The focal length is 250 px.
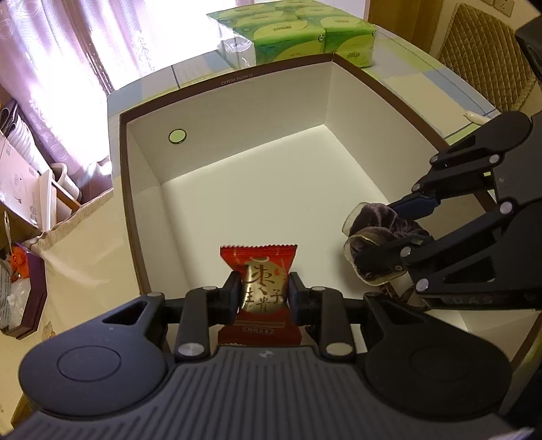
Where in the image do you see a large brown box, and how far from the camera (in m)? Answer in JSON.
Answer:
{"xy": [236, 79], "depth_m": 0.230}

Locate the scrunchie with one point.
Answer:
(376, 220)

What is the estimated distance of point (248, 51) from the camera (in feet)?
1.116

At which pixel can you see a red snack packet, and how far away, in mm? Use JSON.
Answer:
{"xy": [261, 267], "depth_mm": 128}

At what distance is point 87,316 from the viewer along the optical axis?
1.573 ft

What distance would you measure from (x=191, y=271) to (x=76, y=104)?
4.307ft

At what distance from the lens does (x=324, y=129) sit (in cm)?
33.6

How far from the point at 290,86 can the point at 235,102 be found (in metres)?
0.066

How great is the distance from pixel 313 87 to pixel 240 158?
0.130 meters

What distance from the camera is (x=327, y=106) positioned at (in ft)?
1.021

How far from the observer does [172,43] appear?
104.6cm

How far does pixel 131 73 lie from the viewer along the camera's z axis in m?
1.055

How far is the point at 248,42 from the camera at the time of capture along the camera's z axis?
1.058ft

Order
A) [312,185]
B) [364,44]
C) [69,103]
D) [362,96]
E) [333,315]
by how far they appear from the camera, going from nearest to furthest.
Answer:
[333,315], [362,96], [312,185], [364,44], [69,103]

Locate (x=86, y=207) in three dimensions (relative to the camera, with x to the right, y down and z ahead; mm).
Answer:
(-552, -30, 632)

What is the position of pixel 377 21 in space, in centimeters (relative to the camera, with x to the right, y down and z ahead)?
(36.7, -65.3, 58.7)

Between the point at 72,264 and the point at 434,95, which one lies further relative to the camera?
the point at 72,264

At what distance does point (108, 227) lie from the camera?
1.950ft

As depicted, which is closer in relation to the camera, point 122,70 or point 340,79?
point 340,79

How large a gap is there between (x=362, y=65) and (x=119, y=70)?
1219 millimetres
